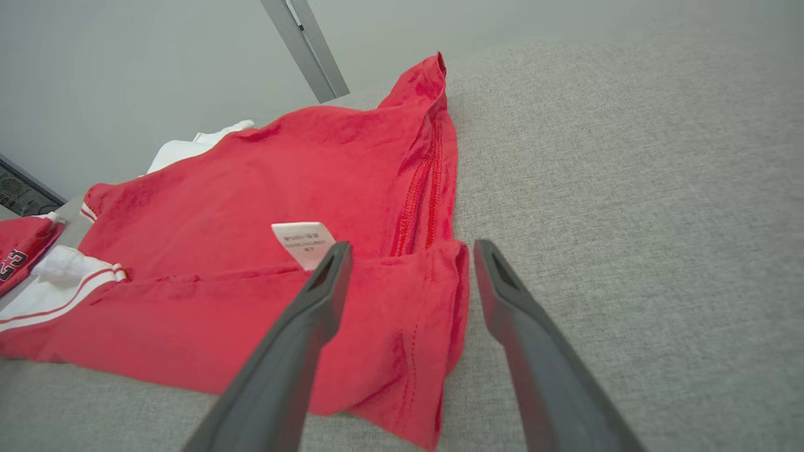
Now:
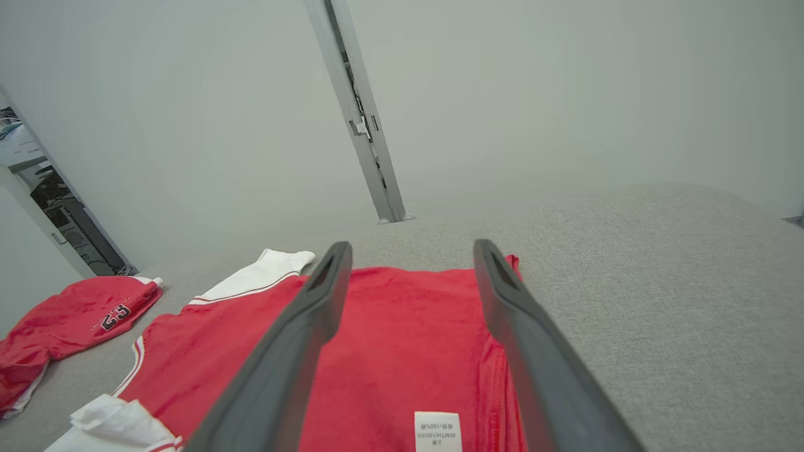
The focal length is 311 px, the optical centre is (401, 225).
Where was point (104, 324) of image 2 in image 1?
[1, 274]
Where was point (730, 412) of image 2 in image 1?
[739, 299]
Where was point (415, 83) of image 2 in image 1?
out of view
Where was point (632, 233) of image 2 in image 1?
[612, 66]
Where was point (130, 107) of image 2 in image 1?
out of view
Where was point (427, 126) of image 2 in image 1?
out of view
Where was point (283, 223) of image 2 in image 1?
[214, 129]
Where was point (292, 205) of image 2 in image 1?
[216, 105]
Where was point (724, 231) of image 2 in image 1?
[736, 50]
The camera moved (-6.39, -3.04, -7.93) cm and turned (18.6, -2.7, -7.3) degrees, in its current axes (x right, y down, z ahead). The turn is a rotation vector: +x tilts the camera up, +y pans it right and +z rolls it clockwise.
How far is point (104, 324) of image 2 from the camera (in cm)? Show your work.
Match in image 1: (1, 274)
Lens distortion: too large to triangulate
Depth by eye ~ 41.5 cm
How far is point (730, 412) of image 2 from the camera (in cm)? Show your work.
Match in image 1: (739, 299)
Lens distortion: too large to triangulate
Depth by eye ~ 17.0 cm
